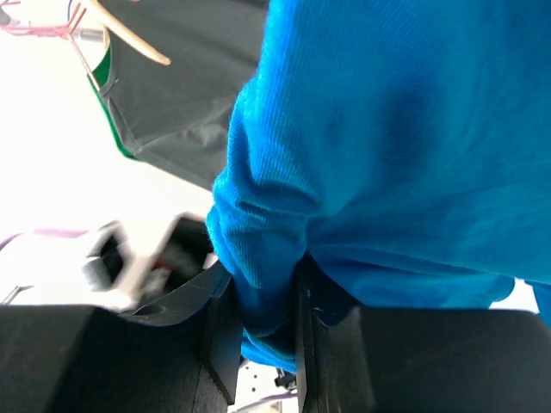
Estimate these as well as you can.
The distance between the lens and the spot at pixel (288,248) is 0.102 m.
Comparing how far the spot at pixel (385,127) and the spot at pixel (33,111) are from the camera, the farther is the spot at pixel (33,111).
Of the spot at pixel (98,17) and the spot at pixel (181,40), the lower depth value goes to the spot at pixel (98,17).
